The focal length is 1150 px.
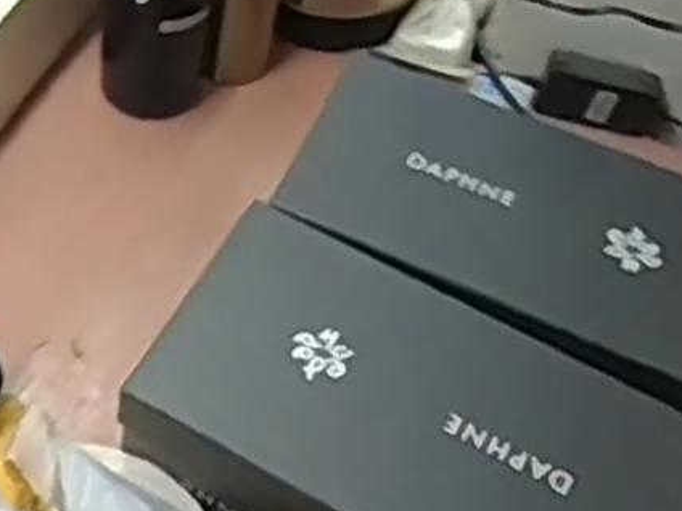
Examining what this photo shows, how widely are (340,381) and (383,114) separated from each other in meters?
0.194

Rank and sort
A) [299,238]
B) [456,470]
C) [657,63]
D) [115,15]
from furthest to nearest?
[657,63], [115,15], [299,238], [456,470]

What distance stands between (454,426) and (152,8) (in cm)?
35.6

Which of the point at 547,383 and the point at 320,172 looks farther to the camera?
the point at 320,172

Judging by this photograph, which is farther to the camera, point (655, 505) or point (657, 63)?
point (657, 63)

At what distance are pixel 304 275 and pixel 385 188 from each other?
3.88 inches

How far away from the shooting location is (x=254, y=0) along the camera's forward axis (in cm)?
85.2

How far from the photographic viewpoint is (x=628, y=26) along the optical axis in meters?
0.858

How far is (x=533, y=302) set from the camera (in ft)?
2.430

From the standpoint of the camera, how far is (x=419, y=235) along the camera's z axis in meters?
0.751

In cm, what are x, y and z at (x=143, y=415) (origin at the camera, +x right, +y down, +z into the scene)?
(-10.9, 8.8, 63.3)

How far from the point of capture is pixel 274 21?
886 millimetres

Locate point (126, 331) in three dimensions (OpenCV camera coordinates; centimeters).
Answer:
(-14.3, 5.1, 75.9)

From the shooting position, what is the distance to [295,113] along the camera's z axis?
3.018 ft

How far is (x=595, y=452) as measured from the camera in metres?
0.655

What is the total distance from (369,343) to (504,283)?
119 millimetres

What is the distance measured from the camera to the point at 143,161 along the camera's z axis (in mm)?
848

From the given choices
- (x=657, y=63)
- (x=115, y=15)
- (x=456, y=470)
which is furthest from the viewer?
(x=657, y=63)

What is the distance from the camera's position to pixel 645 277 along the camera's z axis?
0.743 m

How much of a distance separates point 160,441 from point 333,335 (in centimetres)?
11.6

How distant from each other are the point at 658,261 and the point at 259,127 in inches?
12.59

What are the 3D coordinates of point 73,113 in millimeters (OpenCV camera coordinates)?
(-202, -107, 848)

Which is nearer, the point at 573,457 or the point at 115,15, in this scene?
the point at 573,457
